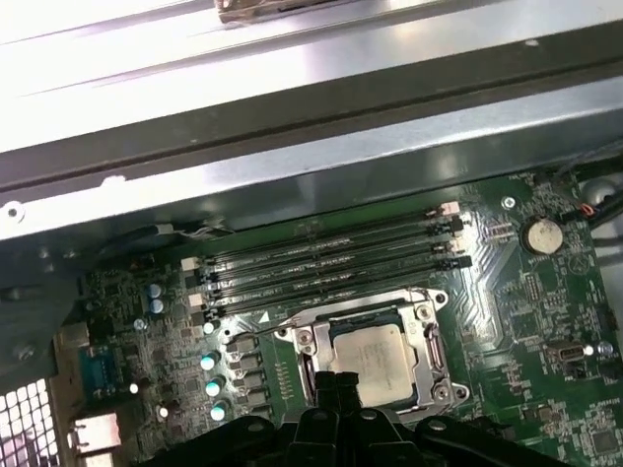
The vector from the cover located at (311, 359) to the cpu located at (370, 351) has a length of 3.3 centimetres.
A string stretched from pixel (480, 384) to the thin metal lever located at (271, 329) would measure 12.5 centimetres.
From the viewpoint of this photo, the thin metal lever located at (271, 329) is 22.7 centimetres away.
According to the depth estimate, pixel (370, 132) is 8.4 centimetres from the camera.
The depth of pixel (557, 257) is 22.9 centimetres.
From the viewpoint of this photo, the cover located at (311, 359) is 22.1 centimetres away.
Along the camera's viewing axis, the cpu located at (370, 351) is 21.9 centimetres out.
